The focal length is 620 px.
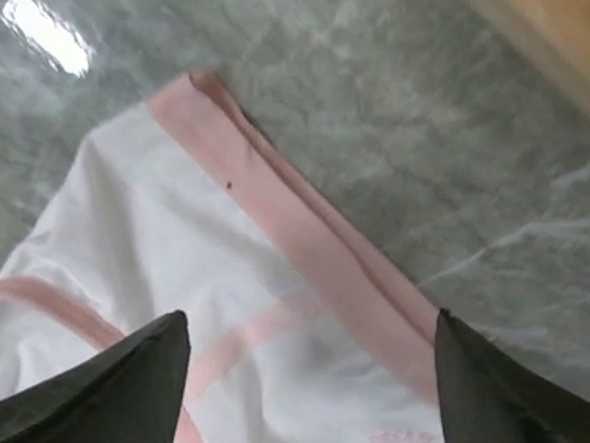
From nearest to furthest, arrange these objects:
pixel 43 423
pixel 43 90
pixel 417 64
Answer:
pixel 43 423, pixel 417 64, pixel 43 90

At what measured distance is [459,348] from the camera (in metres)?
0.118

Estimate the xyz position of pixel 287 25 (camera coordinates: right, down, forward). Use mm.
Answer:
(-2, -53, 169)

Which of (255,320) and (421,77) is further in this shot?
(255,320)

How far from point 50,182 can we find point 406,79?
4.44 inches

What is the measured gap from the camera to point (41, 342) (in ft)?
0.684

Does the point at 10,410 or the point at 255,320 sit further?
the point at 255,320

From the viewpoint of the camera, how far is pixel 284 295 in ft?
0.619

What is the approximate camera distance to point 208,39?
0.571 ft

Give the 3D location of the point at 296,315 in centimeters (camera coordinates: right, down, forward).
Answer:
(0.1, 2.9, 19.0)

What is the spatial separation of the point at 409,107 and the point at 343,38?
0.084 ft

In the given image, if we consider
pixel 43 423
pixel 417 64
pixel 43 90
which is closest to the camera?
pixel 43 423

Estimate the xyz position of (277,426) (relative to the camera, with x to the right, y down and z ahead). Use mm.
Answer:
(-6, 68, 200)

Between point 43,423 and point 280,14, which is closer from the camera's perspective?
point 43,423

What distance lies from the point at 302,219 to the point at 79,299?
71 millimetres

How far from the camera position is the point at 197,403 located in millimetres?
203

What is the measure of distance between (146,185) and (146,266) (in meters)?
0.026

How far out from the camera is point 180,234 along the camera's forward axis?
0.189 m

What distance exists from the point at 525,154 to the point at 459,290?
4.3 cm

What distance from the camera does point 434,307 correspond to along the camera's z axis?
18.1 centimetres

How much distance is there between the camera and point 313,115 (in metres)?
0.174

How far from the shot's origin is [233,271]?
18.9cm

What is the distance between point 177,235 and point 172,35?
0.058 meters
